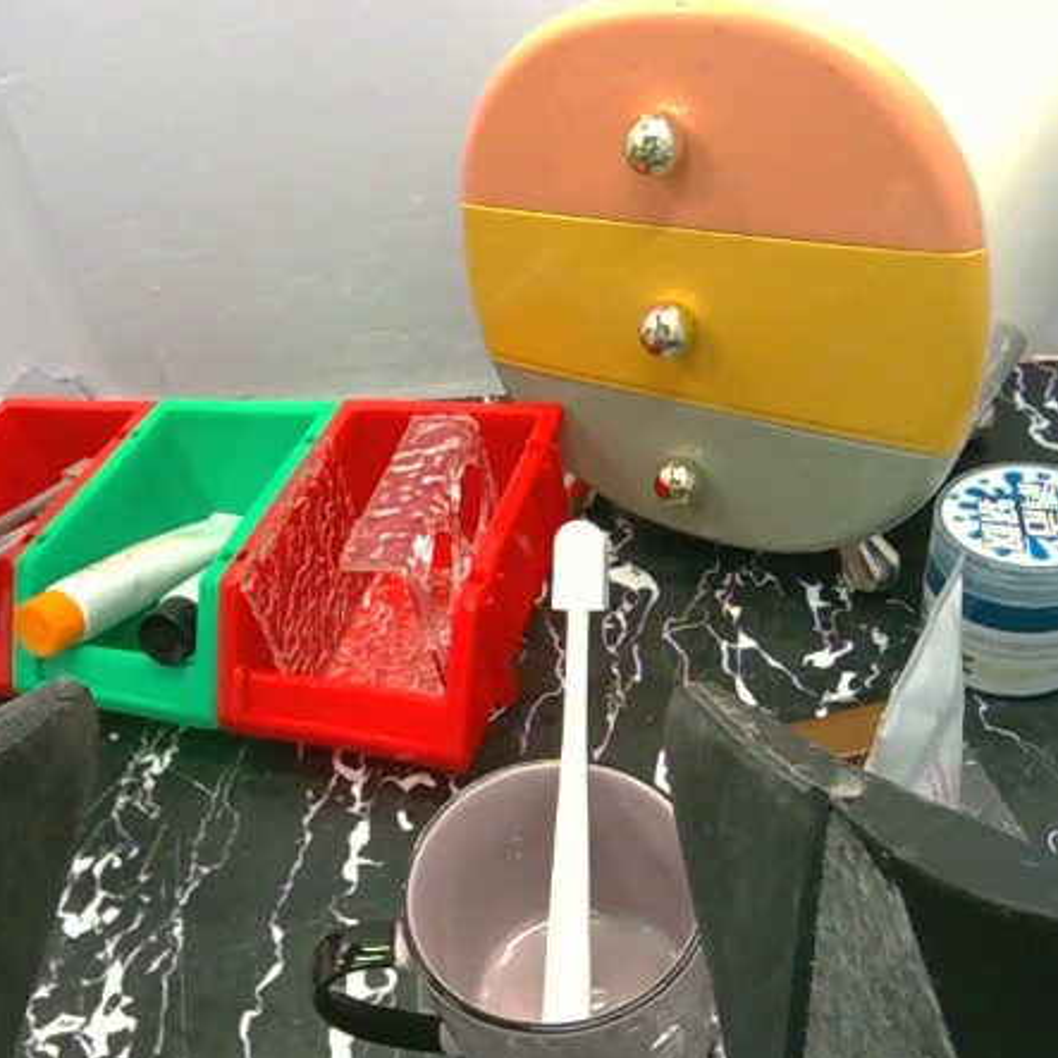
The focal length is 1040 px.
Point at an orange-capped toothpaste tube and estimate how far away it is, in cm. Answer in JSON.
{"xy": [120, 586], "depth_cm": 51.1}
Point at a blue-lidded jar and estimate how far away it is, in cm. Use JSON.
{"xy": [1028, 574], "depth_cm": 37.0}
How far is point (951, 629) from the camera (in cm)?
23.8
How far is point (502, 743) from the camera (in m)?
0.45
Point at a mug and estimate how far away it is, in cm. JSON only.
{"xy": [610, 1052], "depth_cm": 27.3}
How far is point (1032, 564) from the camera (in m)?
0.37
